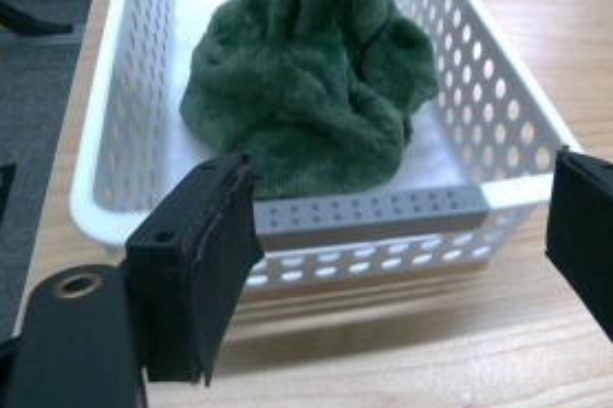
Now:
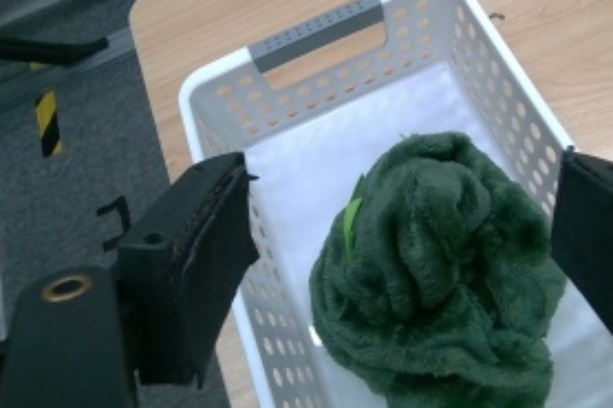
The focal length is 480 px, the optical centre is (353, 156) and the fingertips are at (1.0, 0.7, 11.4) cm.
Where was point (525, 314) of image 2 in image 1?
[390, 95]
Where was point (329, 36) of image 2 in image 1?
out of view
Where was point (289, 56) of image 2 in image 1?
out of view
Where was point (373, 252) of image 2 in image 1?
out of view
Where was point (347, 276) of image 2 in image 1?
[235, 5]
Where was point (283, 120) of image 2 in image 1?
out of view
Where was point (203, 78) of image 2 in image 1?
out of view
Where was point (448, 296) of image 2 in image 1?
[323, 26]
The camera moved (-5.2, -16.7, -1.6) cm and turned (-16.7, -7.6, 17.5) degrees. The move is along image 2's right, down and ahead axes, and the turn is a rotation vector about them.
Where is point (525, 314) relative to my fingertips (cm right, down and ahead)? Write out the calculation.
Match in image 1: (390, 95)
Lens distortion: small
Without the rotation = (390, 95) rotated by (16.7, 7.6, -17.5) degrees = (415, -77)
Shift in y = -77 - 314 = -391 px
Pixels from centre = -77 - 156 = -233 px
Depth = (focal length · move down - pixels from centre · move ahead) / shift = (480 · (-16.7) - (-233) · (-1.6)) / (-391) = (-8016 - 372.8) / (-391) = -8388.8 / (-391) = 21.5 cm
Right of the camera = (x - centre x) · depth / focal length = (525 - 353) · 21.5 / 480 = 7.7 cm
Down from the camera = (y - centre y) · depth / focal length = (314 - 156) · 21.5 / 480 = 7.1 cm
From the fingertips = (right, down, depth) - fingertips = (7.7, 7.1, 21.5) - (1.0, 0.7, 11.4) = (6.7, 6.4, 10.1) cm
Between the fingers? no
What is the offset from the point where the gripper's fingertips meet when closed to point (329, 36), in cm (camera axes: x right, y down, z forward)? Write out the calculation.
Match in image 1: out of view, so can't triangulate
Estimated depth ≈ 27.4 cm
Right of the camera = (x - centre x) · depth / focal length = (329 - 353) · 27.4 / 480 = -1.4 cm
Down from the camera = (y - centre y) · depth / focal length = (36 - 156) · 27.4 / 480 = -6.8 cm
From the fingertips = (right, down, depth) - fingertips = (-1.4, -6.8, 27.4) - (1.0, 0.7, 11.4) = (-2.4, -7.5, 16.0) cm
Between the fingers? no
